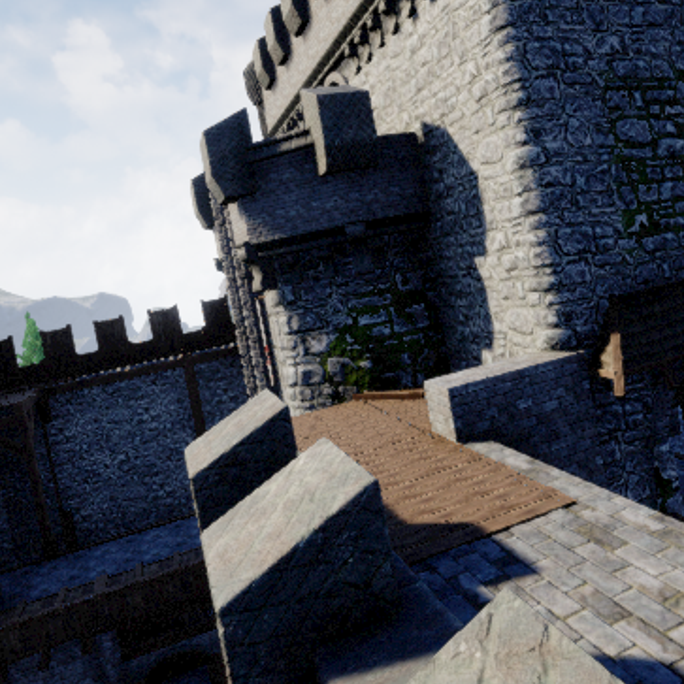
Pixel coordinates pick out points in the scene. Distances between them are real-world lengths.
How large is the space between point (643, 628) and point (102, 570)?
1673cm

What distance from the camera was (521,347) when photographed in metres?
12.8

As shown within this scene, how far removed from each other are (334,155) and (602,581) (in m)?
10.8

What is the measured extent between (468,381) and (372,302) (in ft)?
17.0

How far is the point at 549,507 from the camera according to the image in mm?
7803

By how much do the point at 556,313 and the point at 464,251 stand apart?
127 inches

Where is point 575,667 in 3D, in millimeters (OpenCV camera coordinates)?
(832, 1135, 2232)

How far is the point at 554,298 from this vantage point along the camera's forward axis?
11.6m

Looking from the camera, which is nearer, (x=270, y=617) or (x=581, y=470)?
(x=270, y=617)

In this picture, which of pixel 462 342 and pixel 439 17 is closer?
pixel 439 17

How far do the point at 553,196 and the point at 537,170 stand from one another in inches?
23.2

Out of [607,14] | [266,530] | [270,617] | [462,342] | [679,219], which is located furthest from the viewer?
[462,342]

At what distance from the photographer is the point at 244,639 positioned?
13.6 feet

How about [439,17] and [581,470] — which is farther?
[439,17]

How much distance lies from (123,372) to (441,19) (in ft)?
55.8

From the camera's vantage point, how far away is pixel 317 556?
14.0ft

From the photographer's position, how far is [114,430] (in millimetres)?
23515

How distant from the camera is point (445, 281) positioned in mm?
15447

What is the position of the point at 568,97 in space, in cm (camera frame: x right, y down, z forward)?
(445, -483, 1121)

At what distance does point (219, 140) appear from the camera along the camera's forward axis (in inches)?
606

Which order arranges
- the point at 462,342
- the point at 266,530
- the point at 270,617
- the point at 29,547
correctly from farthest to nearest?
the point at 29,547 > the point at 462,342 > the point at 266,530 > the point at 270,617

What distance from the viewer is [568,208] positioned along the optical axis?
11.4m

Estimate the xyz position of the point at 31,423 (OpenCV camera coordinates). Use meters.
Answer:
(-9.90, 2.46, 20.08)
